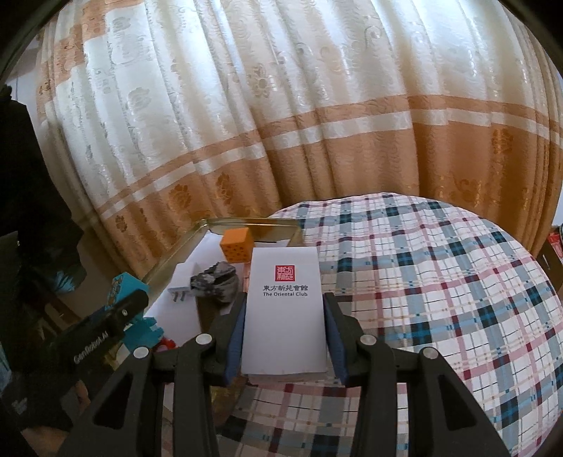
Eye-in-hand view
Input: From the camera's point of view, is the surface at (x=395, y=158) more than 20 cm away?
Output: Yes.
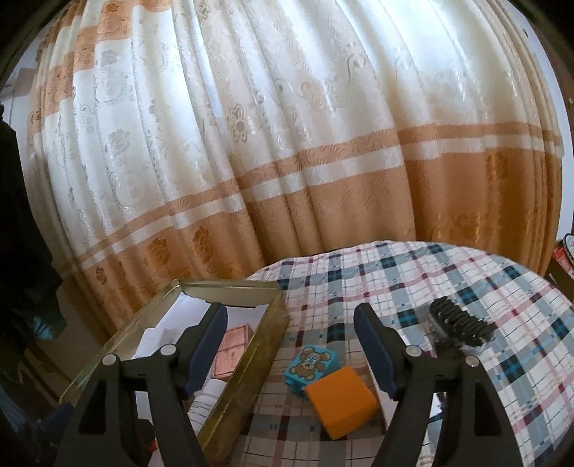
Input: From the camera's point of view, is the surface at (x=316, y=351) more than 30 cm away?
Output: No.
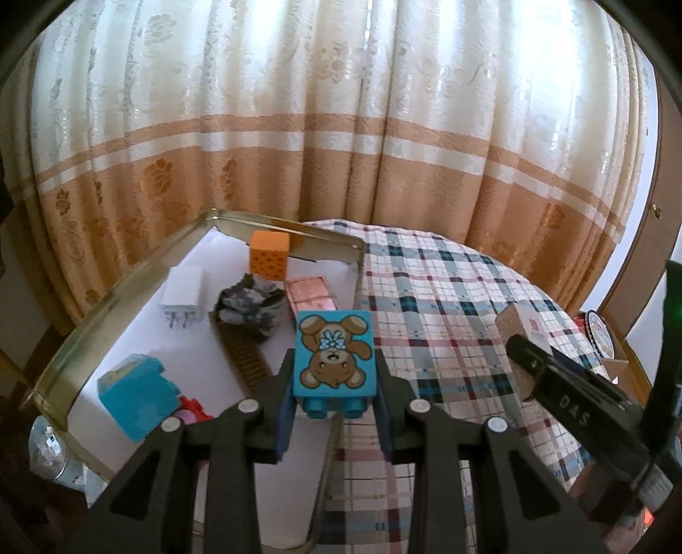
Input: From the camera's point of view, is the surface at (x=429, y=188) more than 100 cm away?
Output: No.
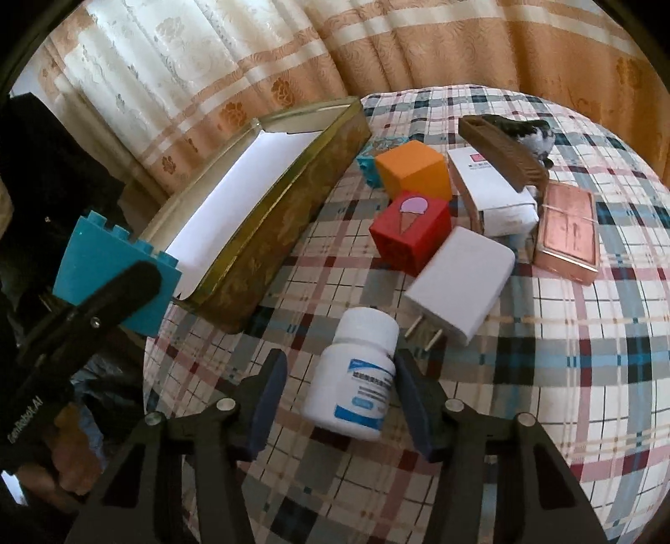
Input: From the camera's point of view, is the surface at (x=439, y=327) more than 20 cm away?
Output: No.
